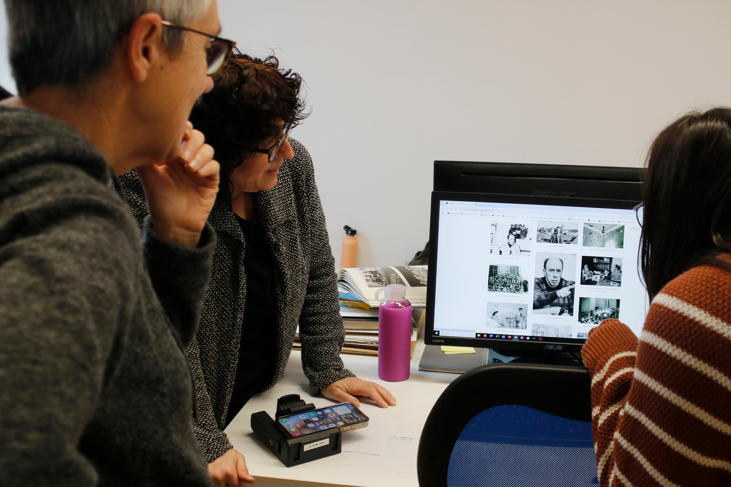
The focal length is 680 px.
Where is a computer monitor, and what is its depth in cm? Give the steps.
Position in the image: (530, 269)
Edge pixels: (428, 276), (637, 261)
Size in the image = sqrt((637 - 428)^2 + (276 - 261)^2) = 210 px
True size ≈ 46.4 cm
Distance from the camera = focal length * true size / size in the image = 680 * 46.4 / 210 = 150.2 cm
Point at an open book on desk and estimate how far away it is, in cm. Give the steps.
Position in the image: (379, 279)
Edge pixels: (338, 287), (428, 281)
Size in the image = sqrt((428 - 338)^2 + (287 - 281)^2) = 90 px
True size ≈ 24.3 cm
Distance from the camera = focal length * true size / size in the image = 680 * 24.3 / 90 = 183.6 cm
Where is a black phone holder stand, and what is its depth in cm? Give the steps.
Position in the image: (293, 443)
Edge pixels: (252, 416), (339, 453)
Size in the image = sqrt((339 - 252)^2 + (453 - 416)^2) = 95 px
True size ≈ 16.8 cm
Distance from the camera = focal length * true size / size in the image = 680 * 16.8 / 95 = 120.3 cm
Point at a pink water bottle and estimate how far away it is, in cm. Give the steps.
Position in the image: (394, 334)
Edge pixels: (394, 380), (395, 285)
Size in the image = sqrt((395 - 394)^2 + (380 - 285)^2) = 95 px
True size ≈ 21.3 cm
Distance from the camera = focal length * true size / size in the image = 680 * 21.3 / 95 = 152.5 cm
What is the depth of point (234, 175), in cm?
137.7
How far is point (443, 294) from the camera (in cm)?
153.5
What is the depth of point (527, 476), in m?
0.95
